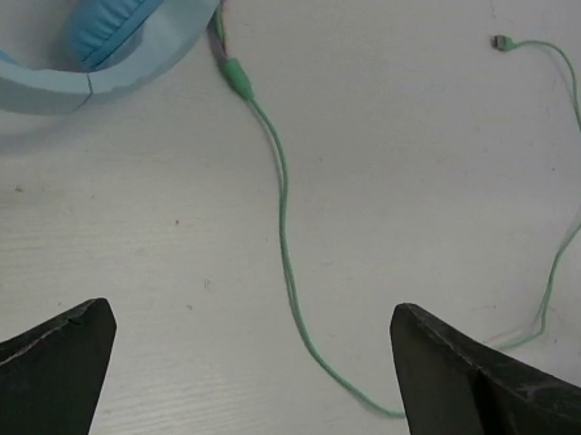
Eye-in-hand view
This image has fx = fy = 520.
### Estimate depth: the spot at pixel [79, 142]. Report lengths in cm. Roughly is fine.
30 cm or so.

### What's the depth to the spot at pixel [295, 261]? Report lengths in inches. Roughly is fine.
Estimated at 15 in.

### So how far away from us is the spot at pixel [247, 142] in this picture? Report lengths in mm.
373 mm, roughly.

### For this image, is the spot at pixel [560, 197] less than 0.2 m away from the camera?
no

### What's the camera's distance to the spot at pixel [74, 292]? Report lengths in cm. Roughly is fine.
I'd say 29 cm.

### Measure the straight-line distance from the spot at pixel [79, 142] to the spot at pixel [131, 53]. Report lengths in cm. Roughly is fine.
That's roughly 8 cm.

